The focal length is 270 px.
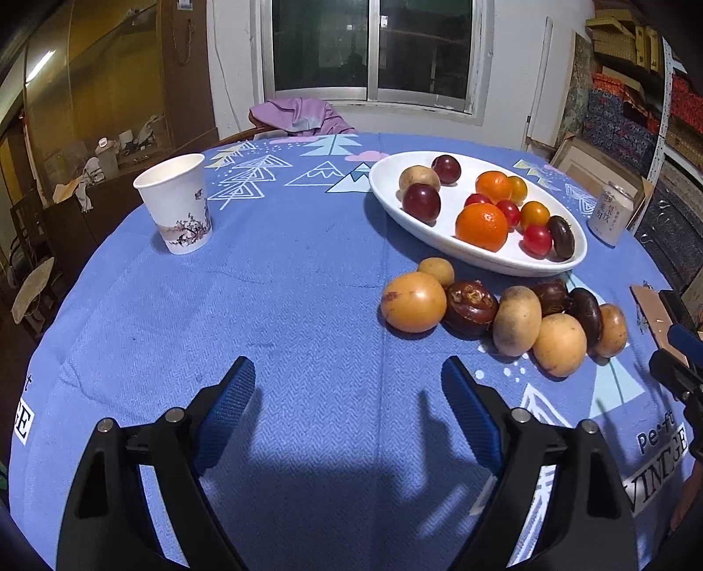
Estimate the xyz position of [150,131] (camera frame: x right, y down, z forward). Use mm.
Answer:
(-952, -766, 872)

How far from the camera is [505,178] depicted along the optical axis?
0.259m

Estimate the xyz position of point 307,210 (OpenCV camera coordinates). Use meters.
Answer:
(-0.042, -0.085, 0.280)

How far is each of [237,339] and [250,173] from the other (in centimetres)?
30.1

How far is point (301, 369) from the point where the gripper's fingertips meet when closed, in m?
0.035

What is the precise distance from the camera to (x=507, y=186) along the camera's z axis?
259 millimetres

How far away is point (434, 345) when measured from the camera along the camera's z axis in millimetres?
163

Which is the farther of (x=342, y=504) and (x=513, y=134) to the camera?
(x=513, y=134)

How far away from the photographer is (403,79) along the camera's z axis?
1062mm

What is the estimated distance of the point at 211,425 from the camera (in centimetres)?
7.2

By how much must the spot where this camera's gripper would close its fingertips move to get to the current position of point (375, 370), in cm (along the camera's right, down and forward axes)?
(1.6, 1.2, 2.2)

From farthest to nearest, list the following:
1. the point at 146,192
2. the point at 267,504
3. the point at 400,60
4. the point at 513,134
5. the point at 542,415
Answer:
the point at 513,134, the point at 400,60, the point at 146,192, the point at 542,415, the point at 267,504

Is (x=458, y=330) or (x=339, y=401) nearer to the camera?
(x=339, y=401)

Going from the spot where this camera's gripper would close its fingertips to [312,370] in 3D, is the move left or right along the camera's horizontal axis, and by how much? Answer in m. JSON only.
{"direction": "left", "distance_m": 0.020}

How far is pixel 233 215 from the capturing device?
279 mm

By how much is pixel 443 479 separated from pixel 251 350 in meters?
0.135

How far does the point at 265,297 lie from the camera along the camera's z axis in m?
0.192

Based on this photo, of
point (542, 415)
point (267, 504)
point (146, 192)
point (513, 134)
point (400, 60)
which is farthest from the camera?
point (513, 134)

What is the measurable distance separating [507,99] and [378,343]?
1.535 meters

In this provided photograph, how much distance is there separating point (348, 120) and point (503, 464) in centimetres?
141.1

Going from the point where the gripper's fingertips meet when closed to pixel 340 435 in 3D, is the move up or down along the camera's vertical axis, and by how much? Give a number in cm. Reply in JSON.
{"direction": "down", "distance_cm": 4.0}

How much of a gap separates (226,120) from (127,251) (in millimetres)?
1241

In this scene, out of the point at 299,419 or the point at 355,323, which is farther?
the point at 355,323

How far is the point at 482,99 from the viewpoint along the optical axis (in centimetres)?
102.4

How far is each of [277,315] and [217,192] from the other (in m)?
0.250

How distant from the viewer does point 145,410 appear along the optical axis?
0.121 metres

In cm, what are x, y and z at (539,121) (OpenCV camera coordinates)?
(106.1, -93.0, 98.2)
